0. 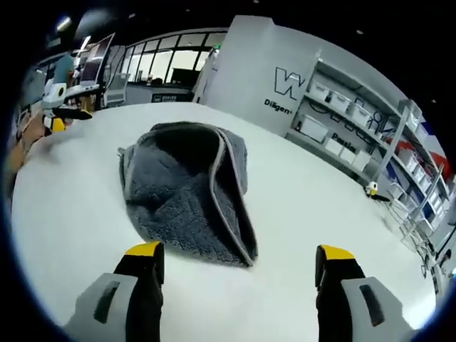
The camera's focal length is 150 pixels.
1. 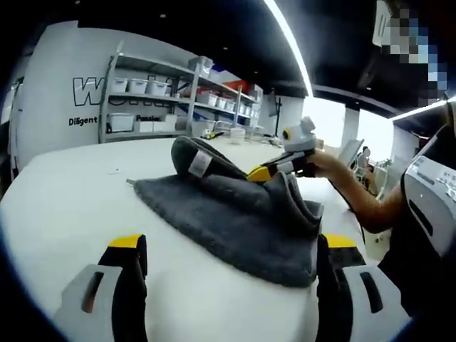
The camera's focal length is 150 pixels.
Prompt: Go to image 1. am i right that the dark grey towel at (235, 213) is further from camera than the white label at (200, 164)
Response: no

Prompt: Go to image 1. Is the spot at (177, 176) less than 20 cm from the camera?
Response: no

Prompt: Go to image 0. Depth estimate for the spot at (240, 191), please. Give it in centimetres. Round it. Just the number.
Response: 18

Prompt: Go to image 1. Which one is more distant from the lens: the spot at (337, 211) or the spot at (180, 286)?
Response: spot at (337, 211)

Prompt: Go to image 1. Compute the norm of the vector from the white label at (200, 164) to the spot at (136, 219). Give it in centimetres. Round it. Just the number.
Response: 16

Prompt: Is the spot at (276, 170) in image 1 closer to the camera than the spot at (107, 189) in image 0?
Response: no

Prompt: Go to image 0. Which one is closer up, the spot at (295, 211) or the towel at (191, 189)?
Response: towel at (191, 189)

